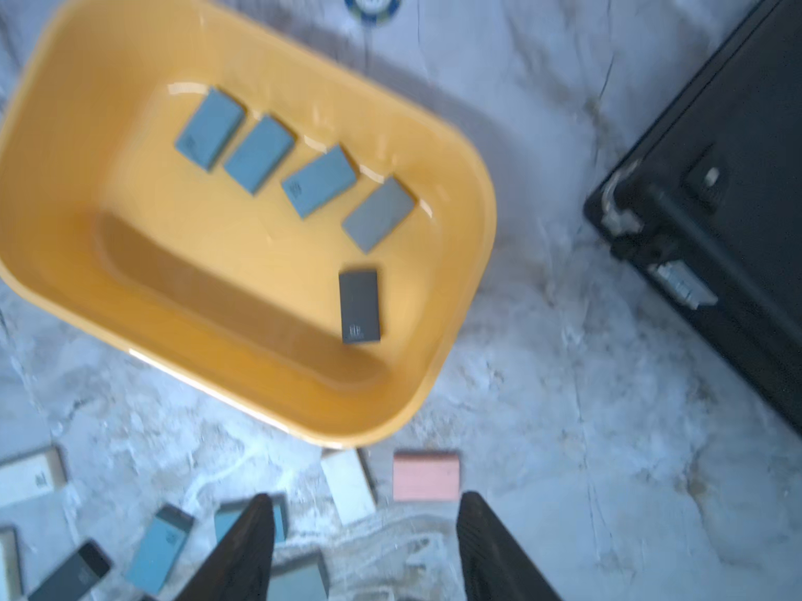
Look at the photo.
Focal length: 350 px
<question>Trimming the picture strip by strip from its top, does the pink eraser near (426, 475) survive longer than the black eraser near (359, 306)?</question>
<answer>yes</answer>
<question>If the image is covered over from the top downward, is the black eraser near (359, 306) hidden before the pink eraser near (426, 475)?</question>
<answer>yes</answer>
